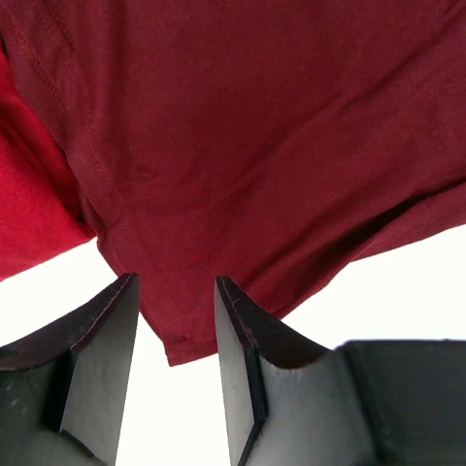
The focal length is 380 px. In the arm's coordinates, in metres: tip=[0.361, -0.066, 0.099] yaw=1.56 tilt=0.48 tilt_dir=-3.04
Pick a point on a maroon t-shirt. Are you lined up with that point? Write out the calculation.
Maroon t-shirt: pixel (268, 145)
Going straight down, the gripper lands at: (189, 214)
Error right in the picture ~ 0.042 m
Error up in the picture ~ 0.040 m
Picture right, in the arm's axes = (cos(yaw), sin(yaw)) = (cos(1.56), sin(1.56)) = (0.011, 1.000)
Picture up, in the arm's axes = (-sin(yaw), cos(yaw)) = (-1.000, 0.011)
Move = error right * picture right + error up * picture up = 0.042 * (0.011, 1.000) + 0.040 * (-1.000, 0.011) = (-0.040, 0.042) m
Goal = tip + move = (0.361, -0.066) + (-0.040, 0.042) = (0.321, -0.024) m
Length of the move = sqrt((-0.040)**2 + 0.042**2) = 0.058 m
Lined up (within 0.02 m)? 0.058 >= 0.02, so no
